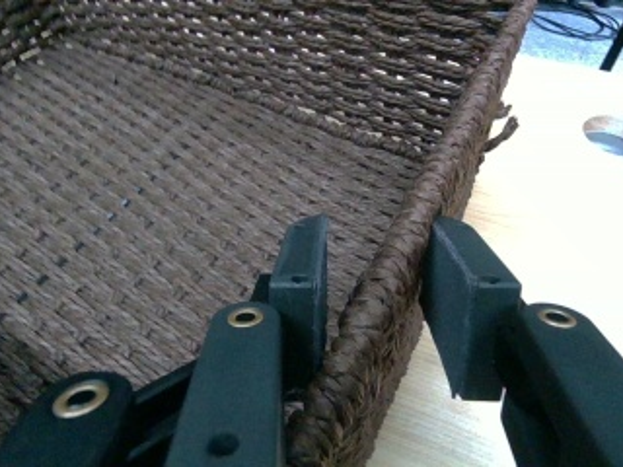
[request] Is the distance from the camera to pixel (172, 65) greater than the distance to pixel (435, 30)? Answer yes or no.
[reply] Yes
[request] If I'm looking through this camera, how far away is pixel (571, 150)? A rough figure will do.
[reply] Approximately 11 inches
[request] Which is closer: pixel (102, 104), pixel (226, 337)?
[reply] Pixel (226, 337)
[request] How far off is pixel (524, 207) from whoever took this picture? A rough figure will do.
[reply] Approximately 10 inches
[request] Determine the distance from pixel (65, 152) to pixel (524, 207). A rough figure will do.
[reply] Approximately 12 inches
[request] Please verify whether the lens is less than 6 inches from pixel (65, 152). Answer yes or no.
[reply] No
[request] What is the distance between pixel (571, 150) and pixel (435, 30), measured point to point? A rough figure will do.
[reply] Approximately 5 inches
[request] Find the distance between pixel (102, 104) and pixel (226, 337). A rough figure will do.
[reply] Approximately 12 inches
